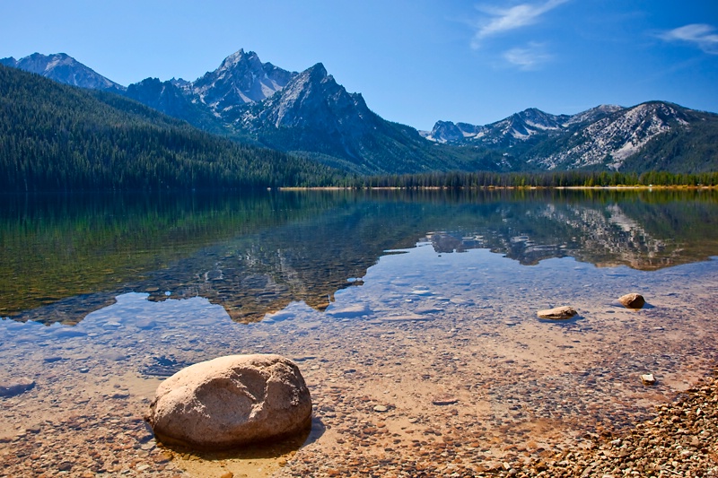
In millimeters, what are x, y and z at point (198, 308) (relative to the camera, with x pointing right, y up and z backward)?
(-6466, -2825, -19609)

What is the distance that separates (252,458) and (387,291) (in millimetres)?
14158

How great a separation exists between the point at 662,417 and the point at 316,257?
2486cm

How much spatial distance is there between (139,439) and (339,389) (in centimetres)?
446

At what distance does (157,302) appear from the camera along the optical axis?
820 inches

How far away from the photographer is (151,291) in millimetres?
22875

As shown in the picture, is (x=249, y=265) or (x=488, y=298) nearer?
(x=488, y=298)

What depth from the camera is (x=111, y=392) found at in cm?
1178

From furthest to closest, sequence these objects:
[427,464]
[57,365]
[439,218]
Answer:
[439,218]
[57,365]
[427,464]

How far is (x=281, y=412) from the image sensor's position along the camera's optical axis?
9742 mm

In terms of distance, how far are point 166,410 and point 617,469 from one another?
326 inches

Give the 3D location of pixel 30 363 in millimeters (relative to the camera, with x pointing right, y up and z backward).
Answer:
(-9236, -3512, -13680)

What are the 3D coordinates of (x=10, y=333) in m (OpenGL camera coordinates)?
(-11.87, -3.21, -16.55)

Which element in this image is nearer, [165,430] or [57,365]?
[165,430]

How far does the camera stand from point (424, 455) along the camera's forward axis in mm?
8898

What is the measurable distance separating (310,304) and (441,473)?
12687 millimetres

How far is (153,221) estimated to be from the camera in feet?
205

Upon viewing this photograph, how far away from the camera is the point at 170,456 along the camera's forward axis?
9.05 meters

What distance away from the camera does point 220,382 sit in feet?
32.3

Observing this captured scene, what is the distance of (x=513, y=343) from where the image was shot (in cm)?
1486

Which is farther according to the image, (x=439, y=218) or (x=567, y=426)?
(x=439, y=218)

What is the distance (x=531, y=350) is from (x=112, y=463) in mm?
11013

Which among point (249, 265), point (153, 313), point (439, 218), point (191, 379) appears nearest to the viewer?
point (191, 379)
